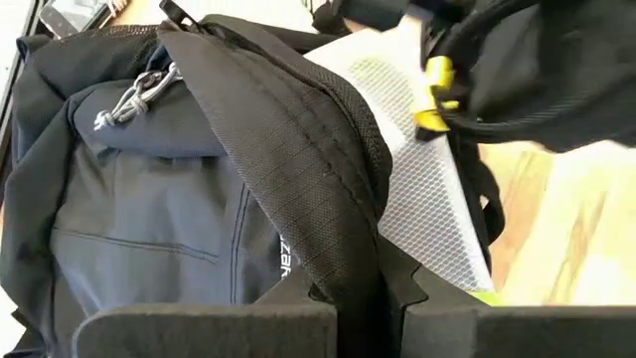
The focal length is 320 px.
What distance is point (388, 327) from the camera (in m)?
0.07

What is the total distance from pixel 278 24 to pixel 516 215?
0.30 m

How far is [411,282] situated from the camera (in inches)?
2.59

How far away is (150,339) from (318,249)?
0.135ft

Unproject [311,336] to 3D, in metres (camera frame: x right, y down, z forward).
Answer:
(-0.001, 0.017, 0.035)

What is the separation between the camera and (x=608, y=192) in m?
0.27

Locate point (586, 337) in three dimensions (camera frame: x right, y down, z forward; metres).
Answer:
(0.030, 0.018, 0.036)

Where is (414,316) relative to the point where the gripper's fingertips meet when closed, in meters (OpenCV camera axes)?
(0.006, 0.004, -0.056)

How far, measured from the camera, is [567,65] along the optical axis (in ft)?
0.35

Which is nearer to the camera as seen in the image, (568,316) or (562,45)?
(568,316)

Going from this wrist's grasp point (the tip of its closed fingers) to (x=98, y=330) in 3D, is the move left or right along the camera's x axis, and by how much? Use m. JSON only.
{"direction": "left", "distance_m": 0.034}

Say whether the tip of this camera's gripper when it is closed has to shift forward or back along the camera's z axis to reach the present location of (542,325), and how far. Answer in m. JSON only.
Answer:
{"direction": "back", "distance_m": 0.074}

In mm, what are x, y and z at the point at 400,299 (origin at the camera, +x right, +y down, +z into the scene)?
(15, 22, 60)

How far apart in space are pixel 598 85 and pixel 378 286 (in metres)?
0.10

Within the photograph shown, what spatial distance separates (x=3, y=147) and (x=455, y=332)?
0.54m

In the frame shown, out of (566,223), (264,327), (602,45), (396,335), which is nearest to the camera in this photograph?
(264,327)

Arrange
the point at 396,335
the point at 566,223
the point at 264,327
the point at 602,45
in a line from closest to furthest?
the point at 264,327 → the point at 396,335 → the point at 602,45 → the point at 566,223

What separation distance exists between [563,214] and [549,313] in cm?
29.9

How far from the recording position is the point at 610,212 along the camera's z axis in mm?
264

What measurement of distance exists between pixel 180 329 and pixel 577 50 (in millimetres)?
137

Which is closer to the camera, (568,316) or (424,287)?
(568,316)

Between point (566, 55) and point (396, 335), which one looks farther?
point (566, 55)

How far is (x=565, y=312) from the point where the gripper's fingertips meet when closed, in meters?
0.08

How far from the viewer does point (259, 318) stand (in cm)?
3.4

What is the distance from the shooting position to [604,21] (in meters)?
0.10

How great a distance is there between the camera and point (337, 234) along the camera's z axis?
7.5 cm

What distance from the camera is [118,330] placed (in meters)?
0.04
